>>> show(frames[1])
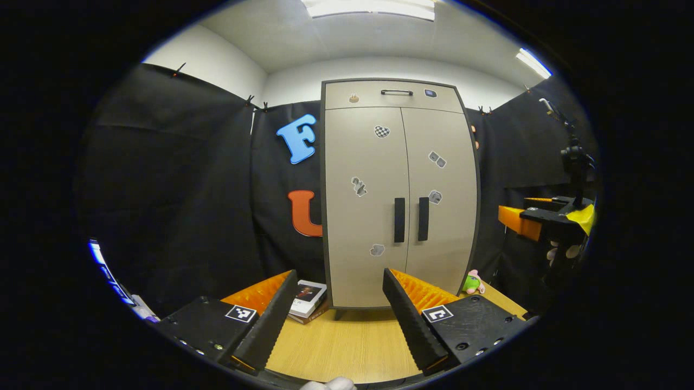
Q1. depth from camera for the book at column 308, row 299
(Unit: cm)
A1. 60.3 centimeters.

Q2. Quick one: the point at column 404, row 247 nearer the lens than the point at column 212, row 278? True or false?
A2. True.

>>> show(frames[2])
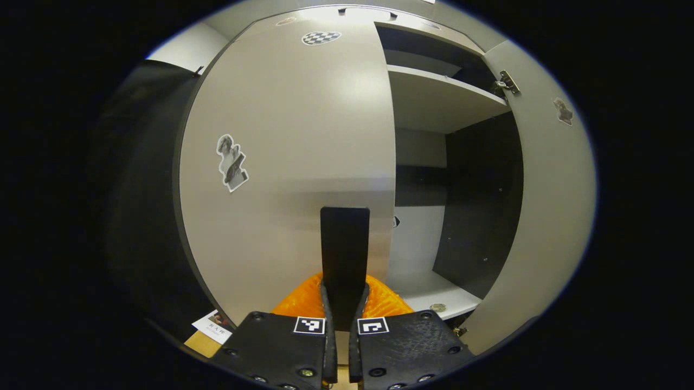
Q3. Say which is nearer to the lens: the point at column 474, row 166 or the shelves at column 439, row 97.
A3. The shelves at column 439, row 97.

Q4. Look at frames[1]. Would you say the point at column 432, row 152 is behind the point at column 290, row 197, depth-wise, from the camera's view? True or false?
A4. False.

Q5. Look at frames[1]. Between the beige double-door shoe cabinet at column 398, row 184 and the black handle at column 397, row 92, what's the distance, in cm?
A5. 37.0 centimeters.

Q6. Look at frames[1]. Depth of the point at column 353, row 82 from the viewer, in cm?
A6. 48.8 centimeters.

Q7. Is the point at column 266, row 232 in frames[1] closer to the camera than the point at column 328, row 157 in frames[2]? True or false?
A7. False.

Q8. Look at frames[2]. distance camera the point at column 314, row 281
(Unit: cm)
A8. 11.6 centimeters.

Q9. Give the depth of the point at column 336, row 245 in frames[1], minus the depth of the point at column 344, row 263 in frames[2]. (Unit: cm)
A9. 40.7 centimeters.

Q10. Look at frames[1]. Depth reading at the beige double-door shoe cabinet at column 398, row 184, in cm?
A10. 47.7 centimeters.

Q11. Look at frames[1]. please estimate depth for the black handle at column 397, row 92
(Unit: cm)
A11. 47.3 centimeters.

